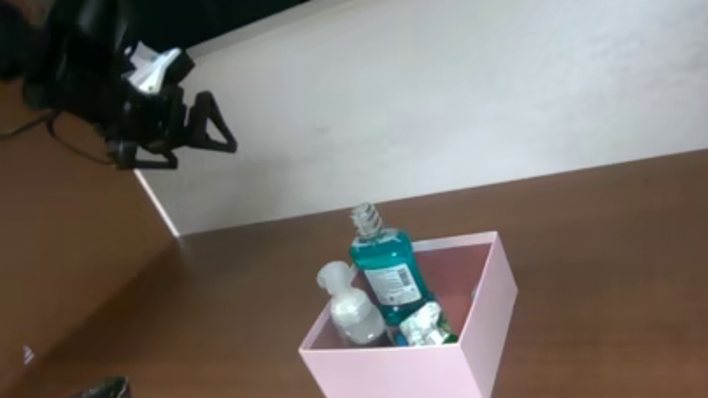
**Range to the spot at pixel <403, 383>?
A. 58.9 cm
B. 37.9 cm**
A

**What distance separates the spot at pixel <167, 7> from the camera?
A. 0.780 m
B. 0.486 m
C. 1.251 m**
C

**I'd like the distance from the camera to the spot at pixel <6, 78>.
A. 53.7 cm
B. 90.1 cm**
A

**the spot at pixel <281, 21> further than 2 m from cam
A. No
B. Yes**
A

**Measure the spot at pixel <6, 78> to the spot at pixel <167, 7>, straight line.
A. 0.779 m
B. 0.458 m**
A

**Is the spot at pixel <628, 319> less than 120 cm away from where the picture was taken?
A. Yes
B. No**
A

